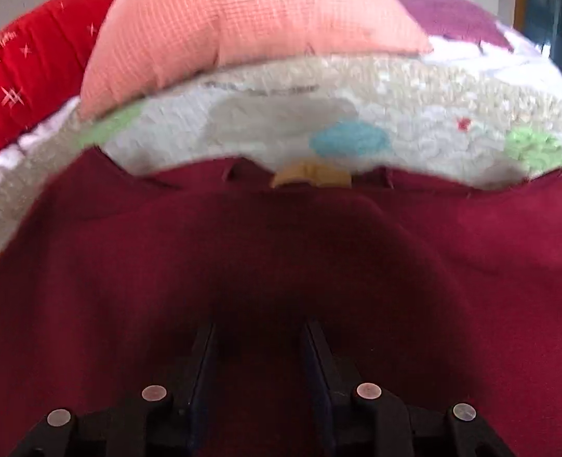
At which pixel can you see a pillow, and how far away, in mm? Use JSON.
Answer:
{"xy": [244, 7], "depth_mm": 272}

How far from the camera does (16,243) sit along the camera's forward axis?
144 mm

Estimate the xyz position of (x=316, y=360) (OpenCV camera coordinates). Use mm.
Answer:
(11, 38, 88)

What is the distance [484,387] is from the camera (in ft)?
0.29

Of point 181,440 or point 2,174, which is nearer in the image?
point 181,440

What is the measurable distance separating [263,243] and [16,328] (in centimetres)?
12.9

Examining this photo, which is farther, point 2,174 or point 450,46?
point 450,46

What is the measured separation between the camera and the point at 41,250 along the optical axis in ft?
0.47

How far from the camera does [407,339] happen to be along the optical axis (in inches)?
4.00

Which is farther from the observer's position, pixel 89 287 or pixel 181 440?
pixel 89 287

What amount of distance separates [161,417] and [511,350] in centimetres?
12.3

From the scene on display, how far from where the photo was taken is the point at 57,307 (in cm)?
12.0

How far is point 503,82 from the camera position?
263 millimetres

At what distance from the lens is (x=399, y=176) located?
169mm

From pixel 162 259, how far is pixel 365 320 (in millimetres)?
86

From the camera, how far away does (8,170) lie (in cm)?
27.7

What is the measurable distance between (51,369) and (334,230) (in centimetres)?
13.5

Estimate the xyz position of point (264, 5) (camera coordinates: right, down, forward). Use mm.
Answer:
(-11, -229, 273)
